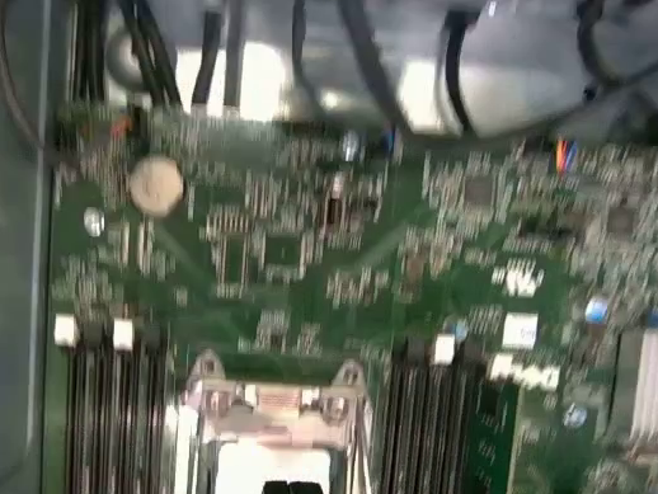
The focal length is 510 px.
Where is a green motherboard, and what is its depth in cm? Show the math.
Pixel: (291, 252)
Edge pixels: (47, 348), (616, 360)
Size in pixels = sqrt((616 - 47)**2 + (360 - 348)**2) = 569 px
Real size ~ 22.7 cm
Distance from the camera = focal length * real size / size in pixels = 510 * 22.7 / 569 = 20.3 cm
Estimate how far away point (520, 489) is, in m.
0.205
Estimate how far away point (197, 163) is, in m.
0.192
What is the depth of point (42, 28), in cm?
17.5
